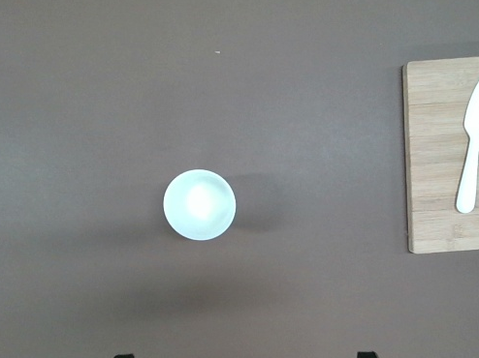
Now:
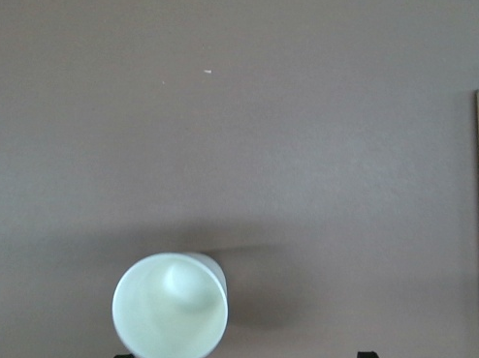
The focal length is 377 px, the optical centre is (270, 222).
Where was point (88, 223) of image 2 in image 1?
[136, 159]
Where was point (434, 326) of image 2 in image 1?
[373, 228]
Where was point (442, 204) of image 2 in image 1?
[378, 145]
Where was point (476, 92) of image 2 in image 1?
[402, 67]
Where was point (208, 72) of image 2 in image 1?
[218, 52]
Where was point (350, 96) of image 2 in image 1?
[316, 70]
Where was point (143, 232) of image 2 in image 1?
[174, 165]
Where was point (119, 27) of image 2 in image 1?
[155, 20]
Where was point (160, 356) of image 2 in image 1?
[194, 235]
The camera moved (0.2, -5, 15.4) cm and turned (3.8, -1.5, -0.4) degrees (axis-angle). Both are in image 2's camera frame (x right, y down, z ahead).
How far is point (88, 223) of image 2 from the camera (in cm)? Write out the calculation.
Match in image 1: (136, 159)
Lens distortion: small
With the camera's turn undone = (136, 159) rotated by (-3.8, 1.5, 0.4) degrees = (148, 184)
Disparity in x = 148 − 88 = 60 px
Pixels from centre = 148 − 270 = -122 px
Depth = (focal length × move right − pixels from centre × move ahead) / disparity = (377 × 0.2 − (-122) × 15.4) / 60 = (75.4 − (-1878.8)) / 60 = 1954.2 / 60 = 32.6 cm
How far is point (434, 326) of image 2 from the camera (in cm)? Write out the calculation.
Match in image 1: (373, 228)
Lens distortion: small
With the camera's turn undone = (373, 228) rotated by (-3.8, 1.5, 0.4) degrees = (384, 254)
Disparity in y = 254 − 326 = -72 px
Pixels from centre = 254 − 222 = 32 px
Depth = (focal length × move down − pixels from centre × move ahead) / disparity = (377 × (-5) − 32 × 15.4) / (-72) = (-1885 − 492.8) / (-72) = -2377.8 / (-72) = 33.0 cm
